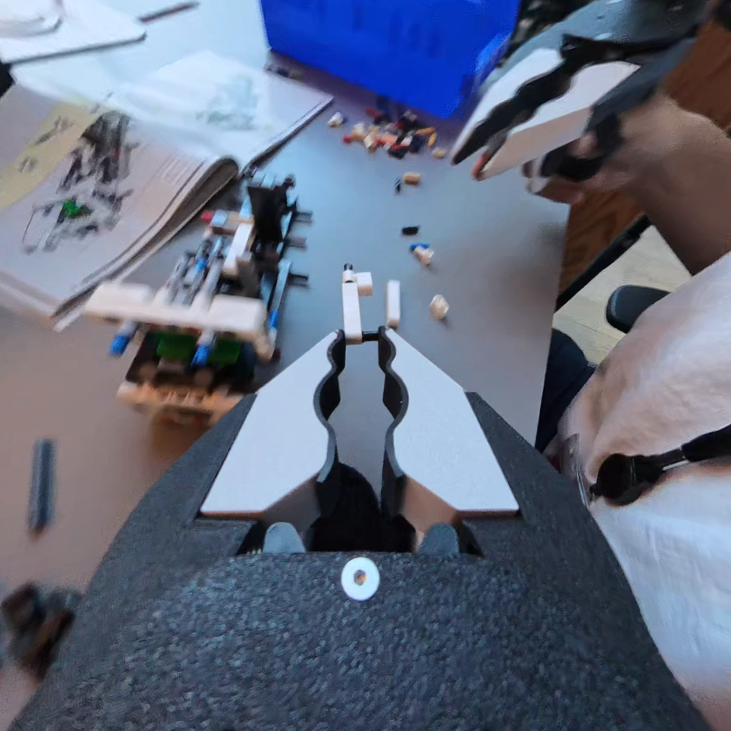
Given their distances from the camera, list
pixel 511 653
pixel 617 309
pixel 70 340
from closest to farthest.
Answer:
pixel 511 653 → pixel 70 340 → pixel 617 309

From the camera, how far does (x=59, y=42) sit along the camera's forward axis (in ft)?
1.124

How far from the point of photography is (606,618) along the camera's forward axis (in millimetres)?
49

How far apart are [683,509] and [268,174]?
39.6 cm

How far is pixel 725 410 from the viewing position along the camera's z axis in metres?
0.173

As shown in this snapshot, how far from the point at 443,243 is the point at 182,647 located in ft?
0.958

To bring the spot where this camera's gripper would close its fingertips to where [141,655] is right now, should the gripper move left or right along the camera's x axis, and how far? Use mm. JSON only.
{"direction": "left", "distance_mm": 31}

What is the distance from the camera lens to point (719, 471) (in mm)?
172

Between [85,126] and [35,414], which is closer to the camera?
[35,414]

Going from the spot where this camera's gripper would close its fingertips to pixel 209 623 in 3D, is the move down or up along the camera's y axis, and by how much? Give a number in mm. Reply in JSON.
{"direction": "down", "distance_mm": 52}

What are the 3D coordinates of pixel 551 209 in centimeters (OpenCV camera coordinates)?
(19.7, -16.5, 32.4)

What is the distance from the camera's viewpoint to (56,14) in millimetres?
364

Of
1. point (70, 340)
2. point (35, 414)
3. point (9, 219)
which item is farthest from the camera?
point (9, 219)

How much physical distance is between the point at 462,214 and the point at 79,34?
49.3 centimetres

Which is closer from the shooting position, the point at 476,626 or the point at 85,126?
the point at 476,626

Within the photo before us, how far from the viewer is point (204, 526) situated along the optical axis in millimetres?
61

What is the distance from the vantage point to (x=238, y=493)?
2.62 inches

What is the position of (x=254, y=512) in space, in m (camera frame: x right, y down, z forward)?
(-0.023, 0.030, 0.063)

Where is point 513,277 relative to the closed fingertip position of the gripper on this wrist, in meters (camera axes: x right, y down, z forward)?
(0.129, -0.062, 0.114)

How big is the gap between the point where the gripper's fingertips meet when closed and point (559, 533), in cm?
11.1

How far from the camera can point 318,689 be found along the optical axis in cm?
3.9

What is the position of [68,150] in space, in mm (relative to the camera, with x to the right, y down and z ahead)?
(-231, -167, 239)

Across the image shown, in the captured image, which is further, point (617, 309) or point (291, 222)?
point (617, 309)

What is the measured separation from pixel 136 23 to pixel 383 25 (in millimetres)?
333

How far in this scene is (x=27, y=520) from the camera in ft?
0.458

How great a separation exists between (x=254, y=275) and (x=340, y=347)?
85 millimetres

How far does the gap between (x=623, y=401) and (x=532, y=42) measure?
10.48 inches
